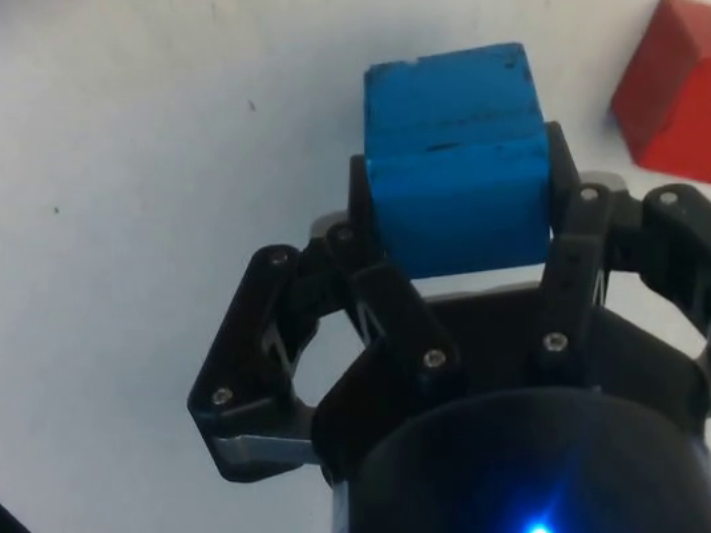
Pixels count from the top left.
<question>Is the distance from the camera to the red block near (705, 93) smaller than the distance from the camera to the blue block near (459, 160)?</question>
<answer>No.</answer>
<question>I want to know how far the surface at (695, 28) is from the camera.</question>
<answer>11.5 in.</answer>
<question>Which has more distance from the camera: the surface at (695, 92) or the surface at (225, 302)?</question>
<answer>The surface at (225, 302).</answer>
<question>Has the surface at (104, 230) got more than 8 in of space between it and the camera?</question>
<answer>Yes.</answer>
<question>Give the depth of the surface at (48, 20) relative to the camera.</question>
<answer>12.8 in.</answer>
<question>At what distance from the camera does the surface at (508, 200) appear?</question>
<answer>7.9 in.</answer>
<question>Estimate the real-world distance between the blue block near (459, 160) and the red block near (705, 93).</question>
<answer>5.3 in.</answer>
